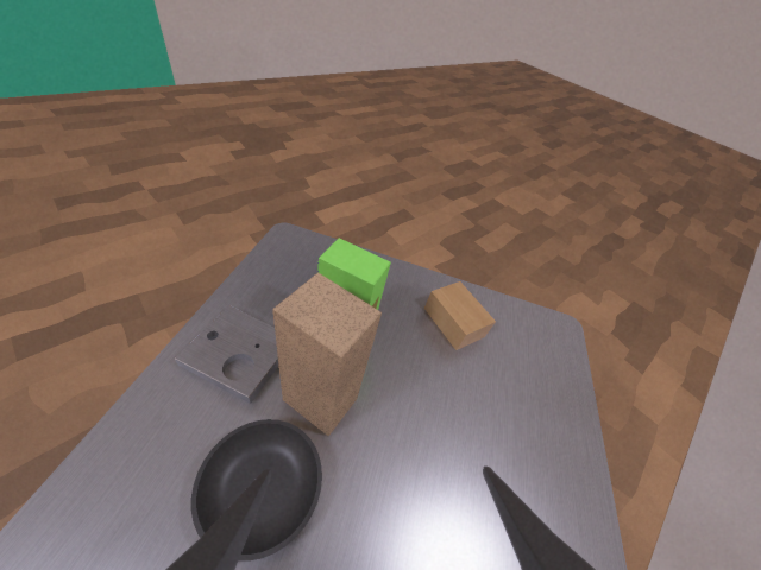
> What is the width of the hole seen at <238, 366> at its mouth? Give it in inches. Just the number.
1.0
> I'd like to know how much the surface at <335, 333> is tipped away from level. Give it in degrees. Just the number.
0
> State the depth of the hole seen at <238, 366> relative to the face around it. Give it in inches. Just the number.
0.3
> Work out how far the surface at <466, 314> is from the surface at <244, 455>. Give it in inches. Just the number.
9.0
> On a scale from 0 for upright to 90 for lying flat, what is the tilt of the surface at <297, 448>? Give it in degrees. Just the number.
44
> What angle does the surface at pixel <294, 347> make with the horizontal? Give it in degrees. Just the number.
90
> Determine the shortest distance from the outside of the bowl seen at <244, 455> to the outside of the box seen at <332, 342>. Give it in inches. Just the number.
0.5
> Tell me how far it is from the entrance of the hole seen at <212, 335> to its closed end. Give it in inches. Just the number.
0.3
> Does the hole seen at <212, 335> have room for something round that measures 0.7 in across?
No
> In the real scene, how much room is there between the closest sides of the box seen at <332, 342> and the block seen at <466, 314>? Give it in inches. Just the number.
4.5
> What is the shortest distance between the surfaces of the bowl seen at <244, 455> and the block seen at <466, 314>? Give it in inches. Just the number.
6.5
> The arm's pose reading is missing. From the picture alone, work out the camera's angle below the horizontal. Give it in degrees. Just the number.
47
